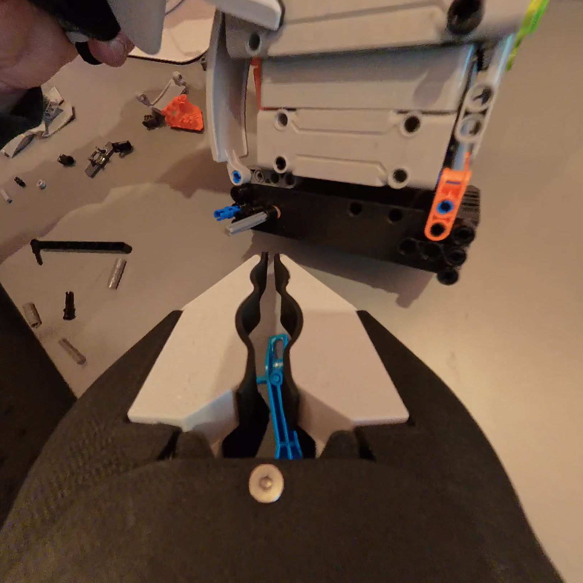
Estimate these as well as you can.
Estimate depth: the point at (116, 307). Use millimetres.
215

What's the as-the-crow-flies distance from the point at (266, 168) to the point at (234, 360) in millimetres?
83

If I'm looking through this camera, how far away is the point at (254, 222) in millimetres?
134

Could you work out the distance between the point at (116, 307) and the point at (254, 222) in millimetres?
150

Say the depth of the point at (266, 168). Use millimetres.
120

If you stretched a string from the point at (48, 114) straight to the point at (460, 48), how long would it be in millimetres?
409

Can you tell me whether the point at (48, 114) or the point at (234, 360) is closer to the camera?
point at (234, 360)

